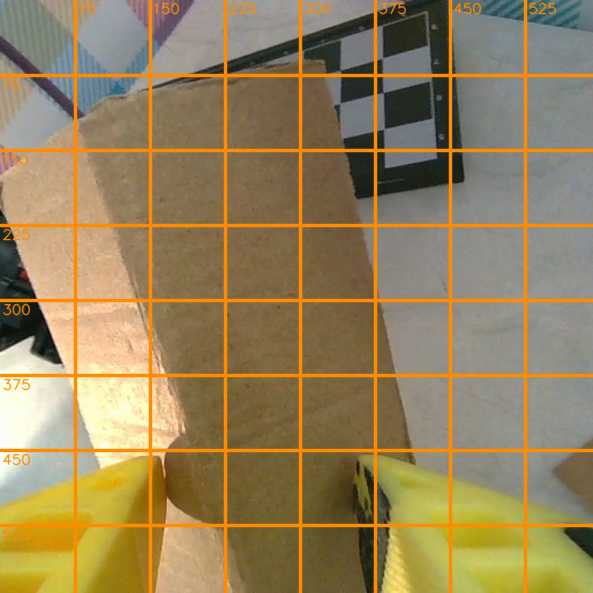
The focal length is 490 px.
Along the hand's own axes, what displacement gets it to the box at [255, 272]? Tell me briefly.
0.0cm to the left, 3.8cm up and 1.2cm forward to get there.
